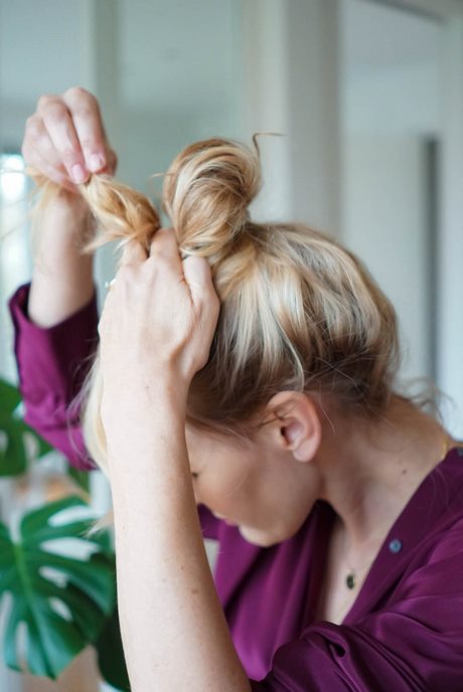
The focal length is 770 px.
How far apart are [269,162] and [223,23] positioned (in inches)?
16.2

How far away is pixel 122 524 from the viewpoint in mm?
716

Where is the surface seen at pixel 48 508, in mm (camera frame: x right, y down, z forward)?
(-334, 297, 1411)

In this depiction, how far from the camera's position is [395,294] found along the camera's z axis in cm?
493

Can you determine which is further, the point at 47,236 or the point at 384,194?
the point at 384,194

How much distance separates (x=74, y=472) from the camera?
157 cm

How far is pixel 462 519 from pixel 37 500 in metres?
1.35

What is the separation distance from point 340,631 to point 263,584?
1.43ft

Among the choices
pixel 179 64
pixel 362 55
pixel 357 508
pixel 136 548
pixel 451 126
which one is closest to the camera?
pixel 136 548

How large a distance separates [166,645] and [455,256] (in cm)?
248

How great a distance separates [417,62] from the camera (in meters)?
4.72

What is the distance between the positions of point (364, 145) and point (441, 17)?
251 centimetres

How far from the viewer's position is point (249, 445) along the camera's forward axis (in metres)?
0.91

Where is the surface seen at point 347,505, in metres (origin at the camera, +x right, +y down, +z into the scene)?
(0.16, 0.22, 1.05)

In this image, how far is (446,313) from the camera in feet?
9.68

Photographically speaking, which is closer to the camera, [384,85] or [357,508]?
[357,508]

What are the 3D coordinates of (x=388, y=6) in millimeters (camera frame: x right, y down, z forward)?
(511, -1109, 2523)

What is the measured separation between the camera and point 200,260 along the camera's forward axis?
828 mm

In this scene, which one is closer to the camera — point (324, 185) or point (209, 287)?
point (209, 287)

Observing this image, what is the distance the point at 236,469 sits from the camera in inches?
35.8

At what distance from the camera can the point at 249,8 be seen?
2207 millimetres

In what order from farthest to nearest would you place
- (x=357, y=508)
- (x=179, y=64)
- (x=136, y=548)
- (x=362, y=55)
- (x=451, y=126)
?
(x=362, y=55)
(x=451, y=126)
(x=179, y=64)
(x=357, y=508)
(x=136, y=548)

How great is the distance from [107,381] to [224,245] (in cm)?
21
